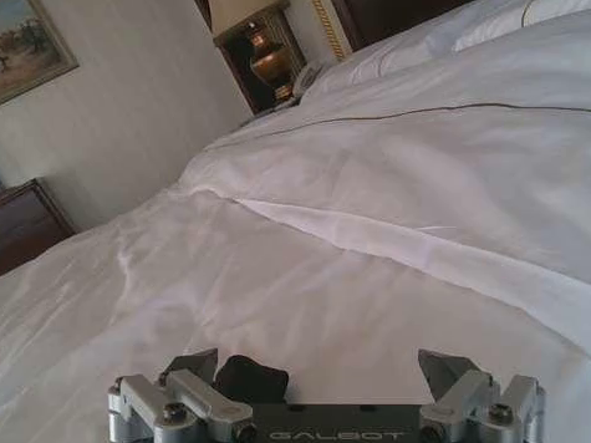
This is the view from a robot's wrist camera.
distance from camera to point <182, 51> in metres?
Somewhere near 3.61 m.
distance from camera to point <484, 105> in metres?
Somewhere near 0.49 m.
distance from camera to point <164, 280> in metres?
Somewhere near 0.67 m.
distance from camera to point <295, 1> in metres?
Somewhere near 2.48 m.
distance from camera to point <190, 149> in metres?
Somewhere near 3.71 m.
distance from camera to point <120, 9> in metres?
Somewhere near 3.43 m.
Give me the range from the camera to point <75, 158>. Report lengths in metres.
It's about 3.41 m away.
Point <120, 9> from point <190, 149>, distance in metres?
About 1.05 m apart.
